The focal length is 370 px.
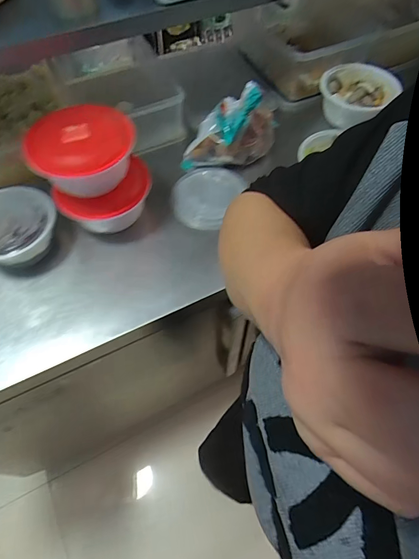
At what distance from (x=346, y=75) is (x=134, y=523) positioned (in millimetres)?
1473

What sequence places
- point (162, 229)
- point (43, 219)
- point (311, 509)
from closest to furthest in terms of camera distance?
point (311, 509) → point (43, 219) → point (162, 229)

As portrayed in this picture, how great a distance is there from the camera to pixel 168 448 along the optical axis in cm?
141.3

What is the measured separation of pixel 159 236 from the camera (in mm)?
769

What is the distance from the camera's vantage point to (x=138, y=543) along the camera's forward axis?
1211 millimetres

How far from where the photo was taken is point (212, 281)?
2.326 feet

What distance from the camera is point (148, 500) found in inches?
50.44

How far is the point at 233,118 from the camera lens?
752 millimetres

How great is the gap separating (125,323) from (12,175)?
0.460m

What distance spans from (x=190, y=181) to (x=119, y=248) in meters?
0.222

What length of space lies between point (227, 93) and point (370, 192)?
0.984m

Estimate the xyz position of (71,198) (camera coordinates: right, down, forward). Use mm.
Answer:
(-249, -146, 665)

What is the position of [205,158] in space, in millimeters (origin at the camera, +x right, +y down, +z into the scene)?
(-9, -275, 838)

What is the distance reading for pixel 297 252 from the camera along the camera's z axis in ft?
0.633

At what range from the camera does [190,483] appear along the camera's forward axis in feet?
4.281

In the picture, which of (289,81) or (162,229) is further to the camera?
(289,81)

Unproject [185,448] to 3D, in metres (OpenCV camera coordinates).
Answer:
(-0.088, 0.625, 1.367)

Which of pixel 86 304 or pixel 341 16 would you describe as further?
pixel 341 16

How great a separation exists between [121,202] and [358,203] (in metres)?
0.528

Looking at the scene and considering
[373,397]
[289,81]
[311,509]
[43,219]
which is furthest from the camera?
[289,81]

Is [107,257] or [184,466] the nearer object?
[107,257]

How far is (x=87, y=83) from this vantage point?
1025mm

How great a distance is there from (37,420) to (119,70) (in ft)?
3.012
